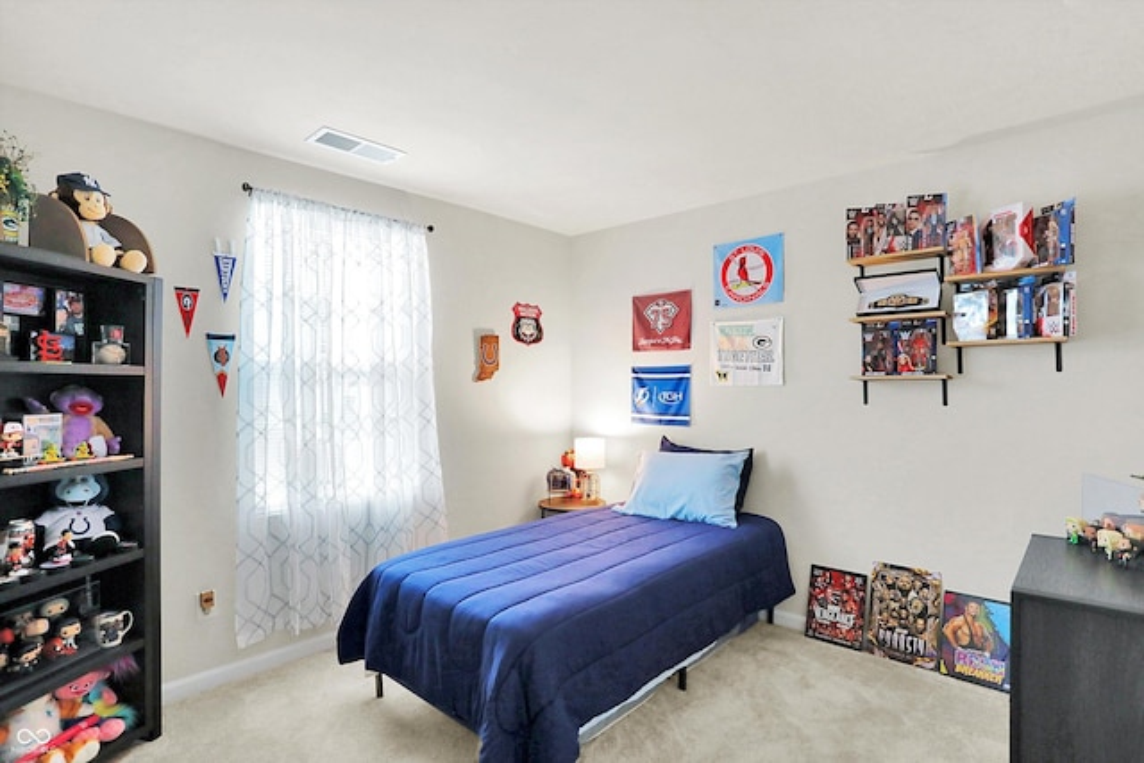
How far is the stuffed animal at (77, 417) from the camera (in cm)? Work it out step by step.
Endpoints: (23, 398), (119, 452)
Real span: about 40.9 cm
Span in pixels = sqrt((119 - 23)^2 + (452 - 398)^2) = 110 px
Focal length: about 590 px
Distance from the camera = focal length * real span / span in pixels = 590 * 40.9 / 110 = 219.4 cm
